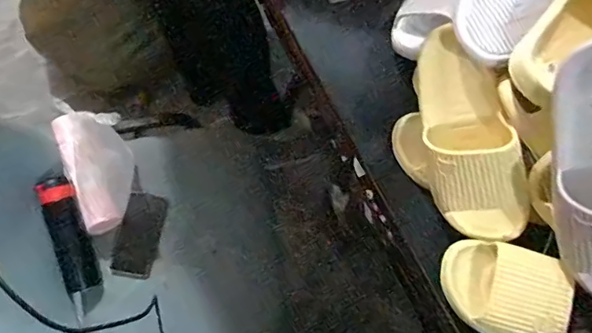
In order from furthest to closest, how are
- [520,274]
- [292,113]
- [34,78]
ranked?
[34,78] → [292,113] → [520,274]

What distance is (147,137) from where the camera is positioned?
95.4cm

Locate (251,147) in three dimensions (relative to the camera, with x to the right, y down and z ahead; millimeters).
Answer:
(-87, -36, 899)

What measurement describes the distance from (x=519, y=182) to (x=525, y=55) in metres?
0.145

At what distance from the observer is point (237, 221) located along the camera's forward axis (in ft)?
3.040

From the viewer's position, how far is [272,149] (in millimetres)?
886

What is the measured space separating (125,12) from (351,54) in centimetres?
45.5

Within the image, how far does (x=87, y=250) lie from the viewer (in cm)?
90.7

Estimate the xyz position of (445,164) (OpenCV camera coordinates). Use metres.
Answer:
(0.173, -0.002, 0.565)

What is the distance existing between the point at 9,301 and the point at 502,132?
813 mm

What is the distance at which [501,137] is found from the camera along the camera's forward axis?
566 mm

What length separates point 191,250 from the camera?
36.72 inches

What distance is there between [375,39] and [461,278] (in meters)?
0.377

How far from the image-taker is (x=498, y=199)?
569 mm

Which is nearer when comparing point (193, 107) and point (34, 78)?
point (193, 107)

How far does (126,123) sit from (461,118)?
662mm

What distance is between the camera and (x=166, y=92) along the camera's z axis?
92.9 cm

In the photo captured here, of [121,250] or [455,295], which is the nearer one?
[455,295]

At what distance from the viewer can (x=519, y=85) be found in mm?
518

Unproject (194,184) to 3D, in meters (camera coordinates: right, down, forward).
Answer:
(-0.205, 0.036, 0.939)

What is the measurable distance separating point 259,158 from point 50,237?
0.421m

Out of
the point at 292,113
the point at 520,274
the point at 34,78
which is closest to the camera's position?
the point at 520,274
